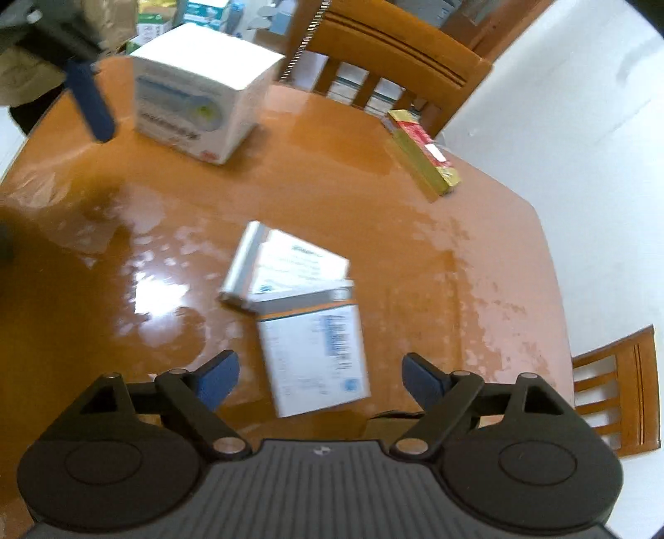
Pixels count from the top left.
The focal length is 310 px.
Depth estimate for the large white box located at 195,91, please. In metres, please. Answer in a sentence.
The range from the camera to the large white box located at 195,91 is 0.185 metres.
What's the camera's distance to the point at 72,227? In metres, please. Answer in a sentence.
From the viewpoint of this photo, the point at 72,227 is 0.183 metres away.
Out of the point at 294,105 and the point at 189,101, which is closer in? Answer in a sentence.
Looking at the point at 294,105 and the point at 189,101, the camera sits closer to the point at 189,101.
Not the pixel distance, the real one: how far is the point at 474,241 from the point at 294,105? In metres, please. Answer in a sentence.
From the point at 474,241 to the point at 294,105 it is 0.276 metres.
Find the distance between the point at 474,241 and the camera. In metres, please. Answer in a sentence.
From the lens, the point at 474,241 is about 0.358 metres away.
